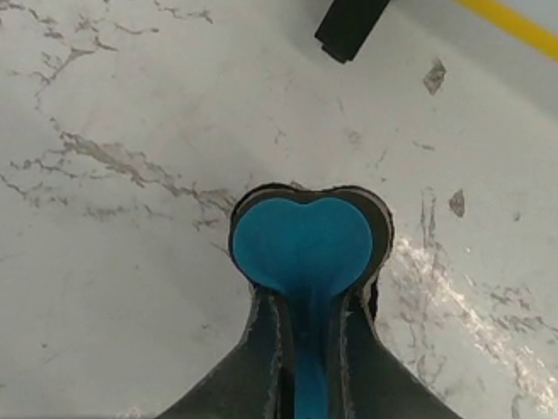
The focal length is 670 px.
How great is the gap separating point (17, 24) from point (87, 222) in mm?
61

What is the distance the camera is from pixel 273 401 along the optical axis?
8.6 cm

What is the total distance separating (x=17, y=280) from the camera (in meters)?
0.20

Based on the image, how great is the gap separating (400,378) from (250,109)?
124mm

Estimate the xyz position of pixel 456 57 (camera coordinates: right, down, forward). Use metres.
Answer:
(0.056, -0.048, 0.209)

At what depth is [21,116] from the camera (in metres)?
0.20

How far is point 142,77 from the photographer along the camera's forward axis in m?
0.20

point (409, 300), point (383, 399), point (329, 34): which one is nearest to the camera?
point (383, 399)

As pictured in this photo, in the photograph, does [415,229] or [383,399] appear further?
[415,229]

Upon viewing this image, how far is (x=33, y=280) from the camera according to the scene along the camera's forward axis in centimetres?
20.0

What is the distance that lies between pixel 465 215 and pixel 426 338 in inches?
1.60

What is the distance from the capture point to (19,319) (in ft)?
0.65

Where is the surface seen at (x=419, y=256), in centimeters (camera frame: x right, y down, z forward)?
(4.4, 1.5, 20.7)

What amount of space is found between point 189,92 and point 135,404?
0.09 metres

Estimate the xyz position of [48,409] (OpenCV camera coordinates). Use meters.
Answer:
(-0.067, 0.059, 0.199)

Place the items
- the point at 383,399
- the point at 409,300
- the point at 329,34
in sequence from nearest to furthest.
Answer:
the point at 383,399 < the point at 329,34 < the point at 409,300

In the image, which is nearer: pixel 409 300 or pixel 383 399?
pixel 383 399

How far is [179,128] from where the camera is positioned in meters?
0.20

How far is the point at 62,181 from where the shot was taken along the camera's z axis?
200 mm

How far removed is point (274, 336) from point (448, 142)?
4.61 inches

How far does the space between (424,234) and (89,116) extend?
107mm

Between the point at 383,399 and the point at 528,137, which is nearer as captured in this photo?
the point at 383,399

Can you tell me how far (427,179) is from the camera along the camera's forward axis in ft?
0.68
